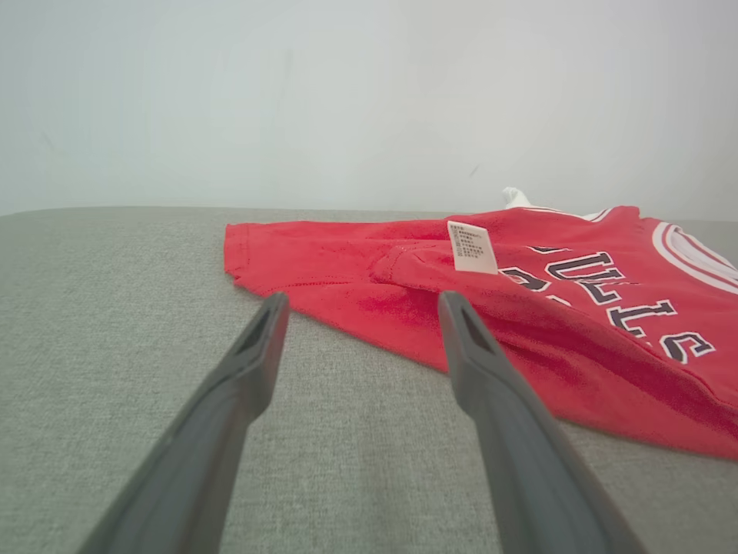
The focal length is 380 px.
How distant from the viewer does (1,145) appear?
0.460m

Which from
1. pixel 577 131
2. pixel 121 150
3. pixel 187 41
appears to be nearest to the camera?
pixel 187 41

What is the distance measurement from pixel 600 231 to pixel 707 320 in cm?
13.8

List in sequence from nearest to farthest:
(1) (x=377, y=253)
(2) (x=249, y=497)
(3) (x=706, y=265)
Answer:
(2) (x=249, y=497) < (1) (x=377, y=253) < (3) (x=706, y=265)

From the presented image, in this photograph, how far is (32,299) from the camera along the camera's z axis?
0.756 feet

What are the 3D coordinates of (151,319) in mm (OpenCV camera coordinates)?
(-134, 26, 221)

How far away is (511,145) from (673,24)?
0.869 ft

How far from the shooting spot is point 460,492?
15.4 cm

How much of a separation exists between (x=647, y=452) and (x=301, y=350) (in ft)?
0.607

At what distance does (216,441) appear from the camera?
65 mm

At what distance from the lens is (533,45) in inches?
19.69

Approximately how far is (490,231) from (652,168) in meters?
0.467

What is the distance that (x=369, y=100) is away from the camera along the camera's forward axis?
1.657 ft

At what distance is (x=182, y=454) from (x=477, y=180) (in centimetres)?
58.6

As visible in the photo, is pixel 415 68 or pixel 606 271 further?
pixel 415 68

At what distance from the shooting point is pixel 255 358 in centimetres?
8.1

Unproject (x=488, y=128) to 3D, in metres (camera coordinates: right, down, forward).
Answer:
(0.173, -0.215, 0.545)

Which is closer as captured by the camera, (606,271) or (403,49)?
(606,271)

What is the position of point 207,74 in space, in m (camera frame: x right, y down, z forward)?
(-0.203, -0.255, 0.463)

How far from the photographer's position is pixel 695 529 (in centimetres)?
15.0

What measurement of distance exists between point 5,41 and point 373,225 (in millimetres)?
500

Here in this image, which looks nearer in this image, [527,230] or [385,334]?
[385,334]

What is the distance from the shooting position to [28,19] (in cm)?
40.3
